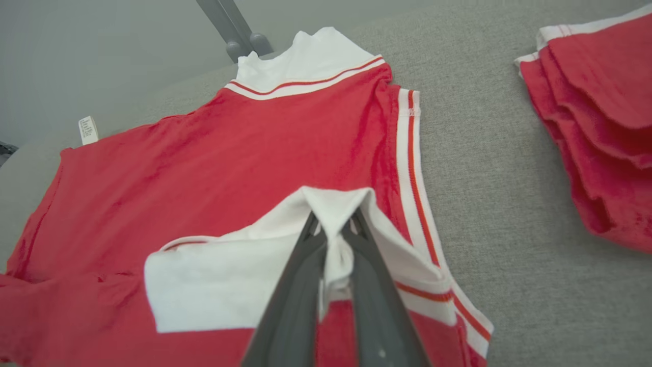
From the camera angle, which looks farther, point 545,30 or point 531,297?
point 545,30

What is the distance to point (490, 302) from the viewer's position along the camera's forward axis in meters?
0.13

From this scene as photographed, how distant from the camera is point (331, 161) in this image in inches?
7.46

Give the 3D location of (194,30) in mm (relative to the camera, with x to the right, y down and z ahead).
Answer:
(-306, -356, 575)

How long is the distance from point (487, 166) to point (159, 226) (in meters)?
0.25

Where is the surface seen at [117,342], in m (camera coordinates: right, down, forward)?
(-0.144, 0.111, 0.166)

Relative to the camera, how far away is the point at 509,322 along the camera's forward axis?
12.4 centimetres

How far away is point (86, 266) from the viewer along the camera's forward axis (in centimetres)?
19.9

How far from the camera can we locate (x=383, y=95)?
20.0 cm

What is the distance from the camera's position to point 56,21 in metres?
0.53

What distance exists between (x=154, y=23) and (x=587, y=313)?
808 mm

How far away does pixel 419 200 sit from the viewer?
0.518ft

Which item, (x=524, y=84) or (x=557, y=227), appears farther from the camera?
(x=524, y=84)

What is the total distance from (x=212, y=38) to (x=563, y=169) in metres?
0.70

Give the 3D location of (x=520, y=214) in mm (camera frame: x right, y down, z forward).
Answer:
(113, 19, 143)

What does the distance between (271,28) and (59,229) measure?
54.6 cm

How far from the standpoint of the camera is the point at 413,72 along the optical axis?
0.21 metres

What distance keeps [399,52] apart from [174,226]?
9.85 inches

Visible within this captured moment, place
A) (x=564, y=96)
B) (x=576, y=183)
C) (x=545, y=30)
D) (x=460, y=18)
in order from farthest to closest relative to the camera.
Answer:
(x=460, y=18)
(x=545, y=30)
(x=564, y=96)
(x=576, y=183)

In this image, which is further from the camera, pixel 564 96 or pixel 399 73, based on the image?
pixel 399 73

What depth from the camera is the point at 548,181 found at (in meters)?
0.15

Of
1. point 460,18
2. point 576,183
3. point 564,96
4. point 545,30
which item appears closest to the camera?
point 576,183

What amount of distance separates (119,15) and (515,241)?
0.80 meters
